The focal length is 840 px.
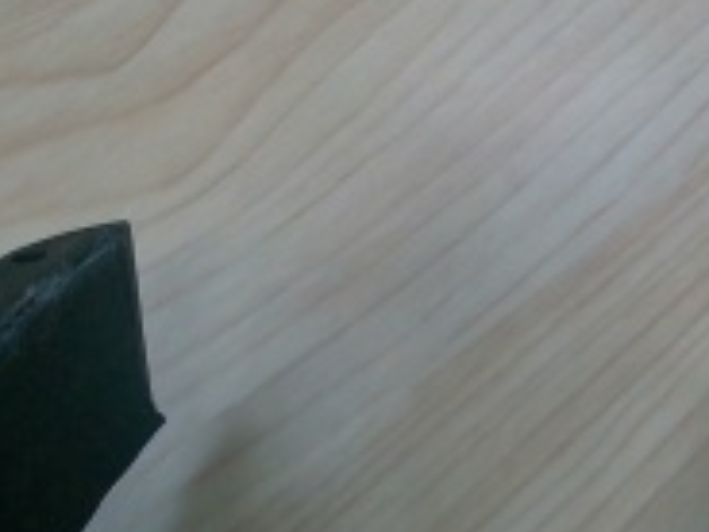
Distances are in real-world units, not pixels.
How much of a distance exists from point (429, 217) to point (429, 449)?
0.114ft

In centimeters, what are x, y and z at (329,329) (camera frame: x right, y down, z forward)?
(-0.3, 0.9, 12.1)

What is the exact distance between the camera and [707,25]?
0.136 meters

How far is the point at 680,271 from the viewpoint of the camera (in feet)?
0.386

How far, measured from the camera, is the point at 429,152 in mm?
131

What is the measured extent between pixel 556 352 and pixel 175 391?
53 mm

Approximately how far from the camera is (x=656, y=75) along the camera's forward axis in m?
0.132

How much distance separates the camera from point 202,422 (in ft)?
0.383

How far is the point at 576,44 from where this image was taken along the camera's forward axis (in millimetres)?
137

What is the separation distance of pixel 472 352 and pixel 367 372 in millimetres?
15

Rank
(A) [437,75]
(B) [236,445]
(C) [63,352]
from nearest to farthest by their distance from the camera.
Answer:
(C) [63,352] → (B) [236,445] → (A) [437,75]

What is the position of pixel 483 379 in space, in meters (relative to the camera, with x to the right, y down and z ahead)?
(0.018, 0.016, 0.115)

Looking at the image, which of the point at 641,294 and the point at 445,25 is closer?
the point at 641,294

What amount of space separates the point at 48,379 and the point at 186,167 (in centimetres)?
6.3

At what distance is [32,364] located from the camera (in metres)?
0.074

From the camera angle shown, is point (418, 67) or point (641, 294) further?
point (418, 67)

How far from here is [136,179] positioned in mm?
134

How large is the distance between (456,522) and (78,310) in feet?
0.180

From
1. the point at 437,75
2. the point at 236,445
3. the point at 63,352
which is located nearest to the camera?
the point at 63,352

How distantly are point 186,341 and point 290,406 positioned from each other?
1.8cm

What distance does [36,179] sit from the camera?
0.135m

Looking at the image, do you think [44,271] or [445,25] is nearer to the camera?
[44,271]

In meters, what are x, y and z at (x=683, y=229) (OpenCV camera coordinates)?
(0.050, -0.005, 0.121)
